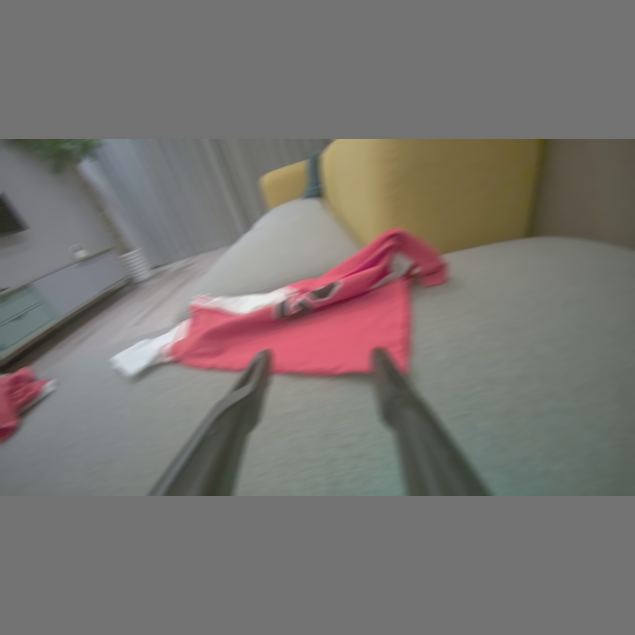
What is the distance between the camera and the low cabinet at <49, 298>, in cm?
188.0cm
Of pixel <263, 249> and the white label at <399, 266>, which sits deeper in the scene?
Pixel <263, 249>
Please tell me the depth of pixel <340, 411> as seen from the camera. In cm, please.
18.5cm
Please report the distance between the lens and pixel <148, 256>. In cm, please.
368.9cm
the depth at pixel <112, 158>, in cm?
300.5cm
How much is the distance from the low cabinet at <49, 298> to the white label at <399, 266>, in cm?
277.9cm
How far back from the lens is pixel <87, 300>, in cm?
220.5cm
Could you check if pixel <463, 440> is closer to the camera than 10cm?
No
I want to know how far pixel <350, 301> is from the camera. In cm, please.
30.3cm
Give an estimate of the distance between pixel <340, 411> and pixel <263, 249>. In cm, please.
75.0cm
